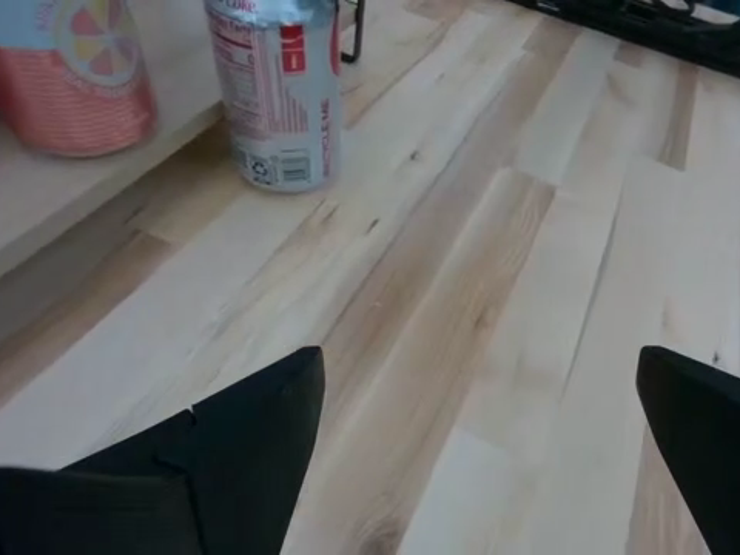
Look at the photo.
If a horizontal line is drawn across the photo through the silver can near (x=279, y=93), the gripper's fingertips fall below it.
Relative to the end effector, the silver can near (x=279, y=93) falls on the left.
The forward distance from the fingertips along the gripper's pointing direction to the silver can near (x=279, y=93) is 18.2 cm.
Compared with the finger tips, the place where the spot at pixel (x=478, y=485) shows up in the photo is lower.
